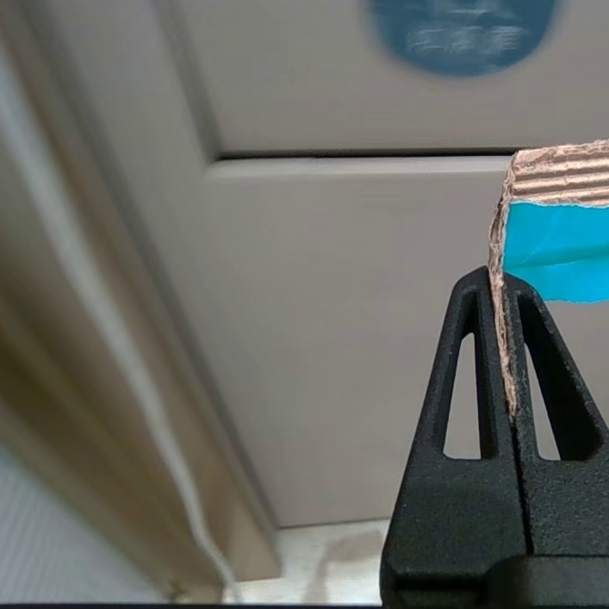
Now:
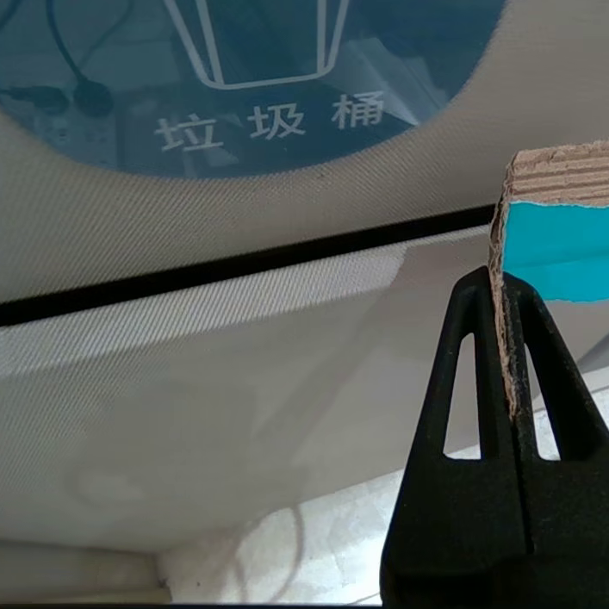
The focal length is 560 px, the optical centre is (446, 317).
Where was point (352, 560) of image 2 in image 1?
hidden
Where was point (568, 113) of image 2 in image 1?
out of view
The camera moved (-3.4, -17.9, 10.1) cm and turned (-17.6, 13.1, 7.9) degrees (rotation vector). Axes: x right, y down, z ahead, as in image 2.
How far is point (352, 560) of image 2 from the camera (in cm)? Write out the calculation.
Same point in image 1: hidden, so can't triangulate
Estimated depth ≈ 65.3 cm
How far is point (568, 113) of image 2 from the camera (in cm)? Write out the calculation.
Same point in image 1: out of view, so can't triangulate
Estimated depth ≈ 16.2 cm
